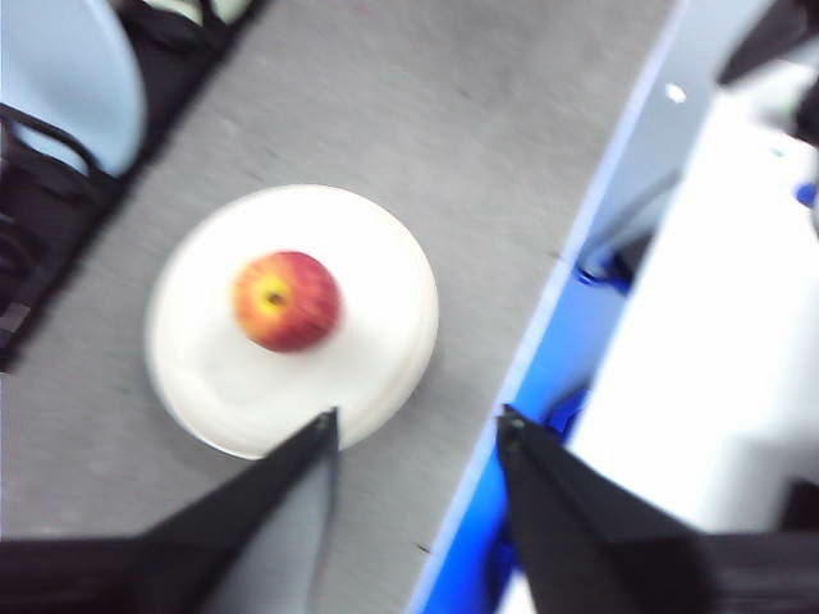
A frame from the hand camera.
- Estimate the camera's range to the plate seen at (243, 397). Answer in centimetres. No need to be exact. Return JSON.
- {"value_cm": 41}
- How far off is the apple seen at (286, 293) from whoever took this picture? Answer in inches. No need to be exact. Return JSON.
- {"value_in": 14}
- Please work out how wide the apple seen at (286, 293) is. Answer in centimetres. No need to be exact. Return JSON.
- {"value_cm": 7}
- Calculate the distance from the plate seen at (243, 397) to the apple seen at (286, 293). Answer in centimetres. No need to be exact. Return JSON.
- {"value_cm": 9}
